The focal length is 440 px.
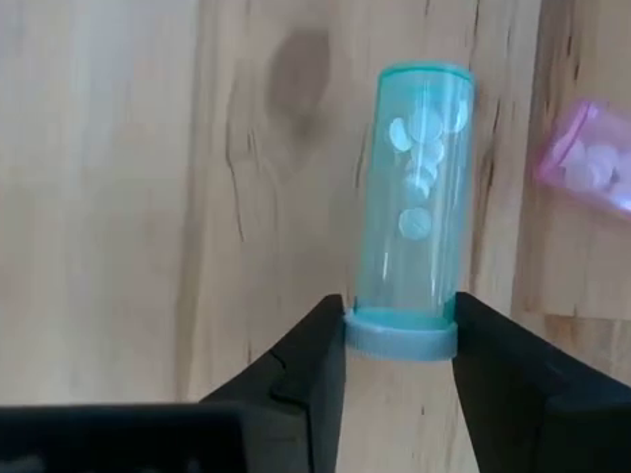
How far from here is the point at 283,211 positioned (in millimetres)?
124

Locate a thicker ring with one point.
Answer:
(400, 337)

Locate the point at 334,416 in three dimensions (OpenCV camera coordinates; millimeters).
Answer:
(4, 34, 83)

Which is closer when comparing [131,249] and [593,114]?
[593,114]

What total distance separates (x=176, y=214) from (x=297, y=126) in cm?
4.2

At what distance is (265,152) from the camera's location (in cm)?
12.5

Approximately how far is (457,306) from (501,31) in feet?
0.26

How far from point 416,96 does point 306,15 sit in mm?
46

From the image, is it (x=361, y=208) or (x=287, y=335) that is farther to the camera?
(x=361, y=208)

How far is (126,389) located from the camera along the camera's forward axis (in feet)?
0.43

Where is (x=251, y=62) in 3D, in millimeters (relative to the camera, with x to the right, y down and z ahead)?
(-17, -49, 125)

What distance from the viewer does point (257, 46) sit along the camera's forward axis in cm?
12.5

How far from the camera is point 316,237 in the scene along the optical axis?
123mm

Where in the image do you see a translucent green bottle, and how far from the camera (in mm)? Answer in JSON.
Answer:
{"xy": [411, 196], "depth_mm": 99}

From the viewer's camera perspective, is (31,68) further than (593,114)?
Yes

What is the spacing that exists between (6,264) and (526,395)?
141mm

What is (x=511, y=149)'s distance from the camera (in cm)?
11.7

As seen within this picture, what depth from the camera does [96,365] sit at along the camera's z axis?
0.431ft

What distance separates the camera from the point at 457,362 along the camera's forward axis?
0.09 meters
